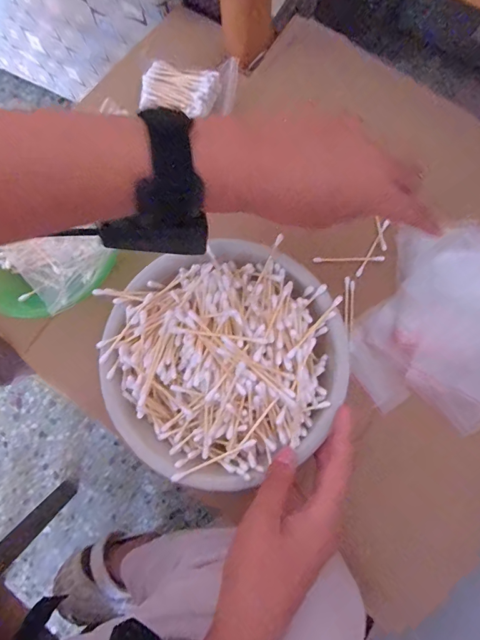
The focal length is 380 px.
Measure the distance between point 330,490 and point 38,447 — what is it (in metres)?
0.729

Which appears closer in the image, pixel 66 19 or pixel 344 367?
pixel 344 367

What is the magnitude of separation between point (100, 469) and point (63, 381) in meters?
0.198

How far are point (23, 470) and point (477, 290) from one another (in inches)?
33.76

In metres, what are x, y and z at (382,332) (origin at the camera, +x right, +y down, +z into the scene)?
(0.136, 0.012, 0.361)

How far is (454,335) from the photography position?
0.347 metres

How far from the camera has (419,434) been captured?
34.7 cm

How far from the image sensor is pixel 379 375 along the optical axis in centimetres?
35.4

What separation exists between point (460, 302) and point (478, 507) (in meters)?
0.183

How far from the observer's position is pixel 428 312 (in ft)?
1.167

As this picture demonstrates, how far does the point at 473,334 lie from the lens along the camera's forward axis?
1.135 feet

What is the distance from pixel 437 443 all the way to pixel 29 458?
772 mm

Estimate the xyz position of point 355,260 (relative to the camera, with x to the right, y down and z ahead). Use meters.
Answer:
(0.116, -0.060, 0.380)

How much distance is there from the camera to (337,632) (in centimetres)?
30.3

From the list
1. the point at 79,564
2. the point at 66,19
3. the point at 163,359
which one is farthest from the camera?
the point at 66,19

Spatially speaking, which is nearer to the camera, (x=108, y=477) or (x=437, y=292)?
(x=437, y=292)

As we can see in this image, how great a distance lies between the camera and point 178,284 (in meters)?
0.311

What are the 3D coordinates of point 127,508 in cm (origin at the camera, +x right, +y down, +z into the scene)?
(-22.7, 38.0, 76.3)

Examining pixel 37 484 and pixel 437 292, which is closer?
pixel 437 292

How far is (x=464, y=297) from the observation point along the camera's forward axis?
0.351m

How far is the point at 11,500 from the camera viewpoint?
763 millimetres

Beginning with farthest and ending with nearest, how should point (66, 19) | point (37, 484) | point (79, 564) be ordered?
point (37, 484) → point (66, 19) → point (79, 564)
